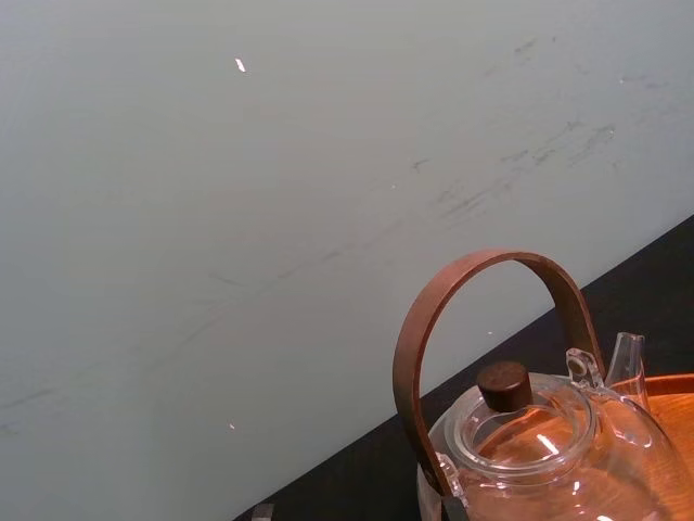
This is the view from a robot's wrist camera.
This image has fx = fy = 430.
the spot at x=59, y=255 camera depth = 36.1 centimeters
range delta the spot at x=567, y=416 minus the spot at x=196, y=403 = -20.7 centimeters
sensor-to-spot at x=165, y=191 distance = 36.8 centimeters
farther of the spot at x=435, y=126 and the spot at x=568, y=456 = the spot at x=435, y=126
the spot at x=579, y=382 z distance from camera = 22.9 centimeters
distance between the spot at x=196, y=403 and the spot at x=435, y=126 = 35.0 centimeters
